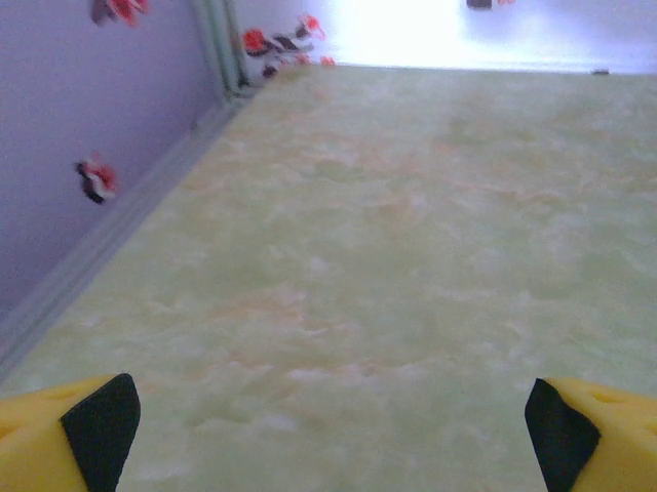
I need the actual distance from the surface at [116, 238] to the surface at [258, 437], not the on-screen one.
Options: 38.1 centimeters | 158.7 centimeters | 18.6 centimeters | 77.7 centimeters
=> 18.6 centimeters
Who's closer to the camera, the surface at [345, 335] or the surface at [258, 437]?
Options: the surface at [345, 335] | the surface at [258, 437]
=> the surface at [258, 437]
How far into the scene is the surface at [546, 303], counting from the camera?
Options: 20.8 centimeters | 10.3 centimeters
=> 20.8 centimeters
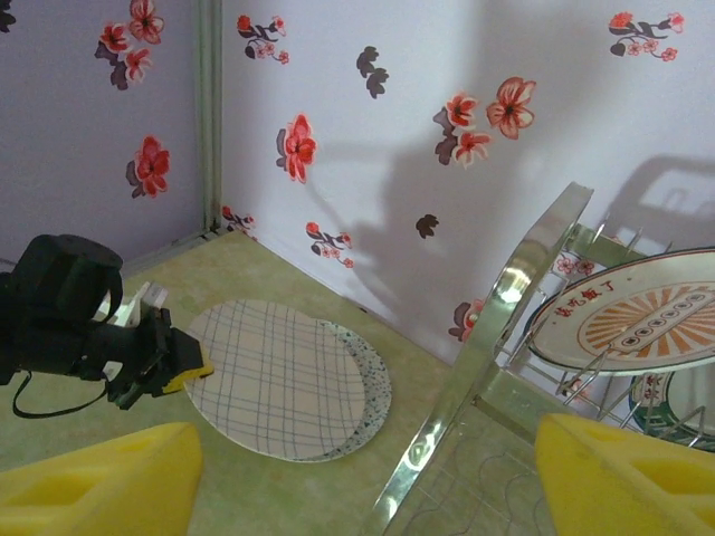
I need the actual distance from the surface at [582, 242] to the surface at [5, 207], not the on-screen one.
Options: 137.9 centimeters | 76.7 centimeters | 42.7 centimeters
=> 76.7 centimeters
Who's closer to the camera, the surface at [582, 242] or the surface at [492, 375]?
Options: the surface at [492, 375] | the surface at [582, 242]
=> the surface at [492, 375]
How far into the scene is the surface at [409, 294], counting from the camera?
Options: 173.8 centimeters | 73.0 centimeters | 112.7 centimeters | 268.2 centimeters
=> 73.0 centimeters
